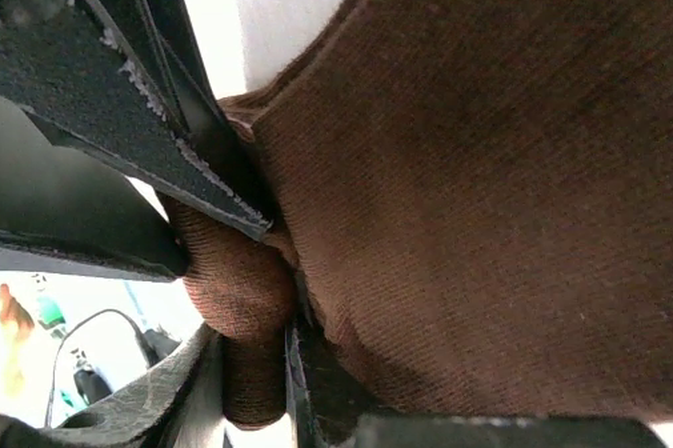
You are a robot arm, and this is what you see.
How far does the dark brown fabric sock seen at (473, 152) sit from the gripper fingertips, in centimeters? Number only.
8.5

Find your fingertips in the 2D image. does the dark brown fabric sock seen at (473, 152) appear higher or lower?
higher

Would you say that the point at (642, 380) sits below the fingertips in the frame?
yes

